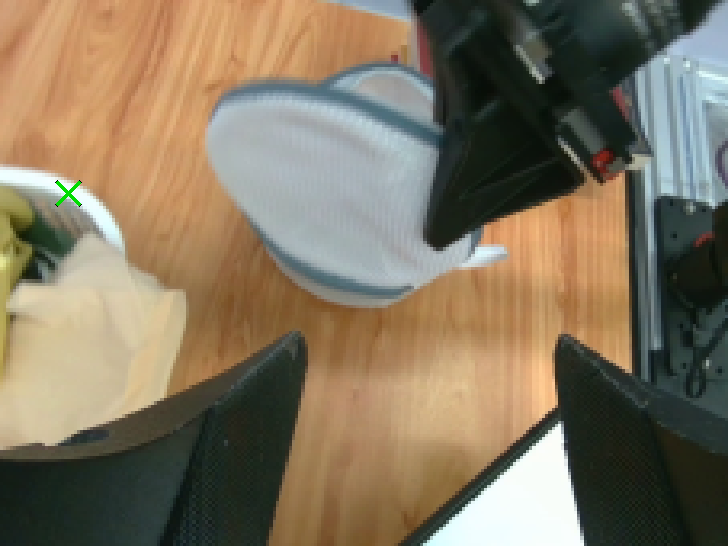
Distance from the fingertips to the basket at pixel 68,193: 13 inches.
